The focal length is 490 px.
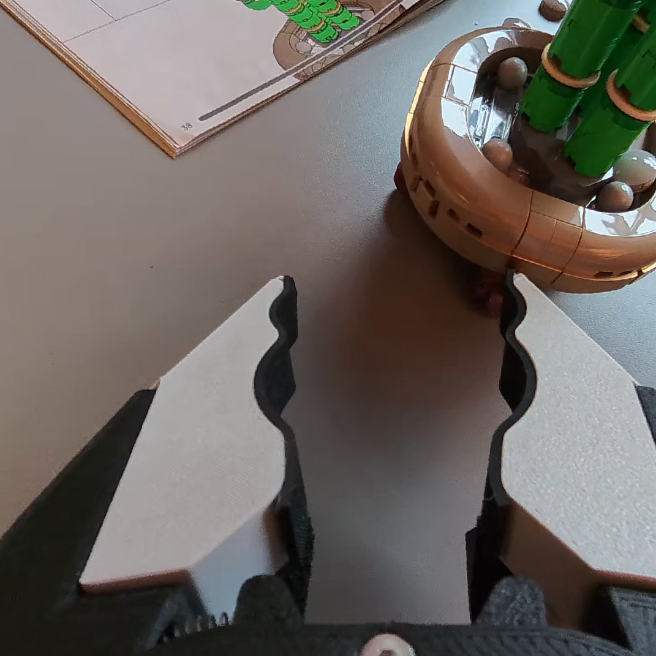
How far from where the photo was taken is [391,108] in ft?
0.714

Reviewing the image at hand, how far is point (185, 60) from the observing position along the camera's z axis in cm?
21.7

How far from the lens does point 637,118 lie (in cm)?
11.5

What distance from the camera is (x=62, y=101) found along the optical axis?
0.204m

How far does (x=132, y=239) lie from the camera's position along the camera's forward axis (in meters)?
0.183

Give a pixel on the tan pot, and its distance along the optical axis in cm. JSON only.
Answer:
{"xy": [546, 236], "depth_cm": 13.3}

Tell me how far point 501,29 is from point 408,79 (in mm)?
68

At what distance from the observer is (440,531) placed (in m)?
0.148

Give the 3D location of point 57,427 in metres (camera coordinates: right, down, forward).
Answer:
(-0.074, 0.028, 0.156)

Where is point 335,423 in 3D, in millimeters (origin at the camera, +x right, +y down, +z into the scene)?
(5, 30, 161)

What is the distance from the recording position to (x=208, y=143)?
202 mm

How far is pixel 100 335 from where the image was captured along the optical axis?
168 mm

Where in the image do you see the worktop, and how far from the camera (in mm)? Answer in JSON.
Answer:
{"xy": [5, 306], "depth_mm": 170}
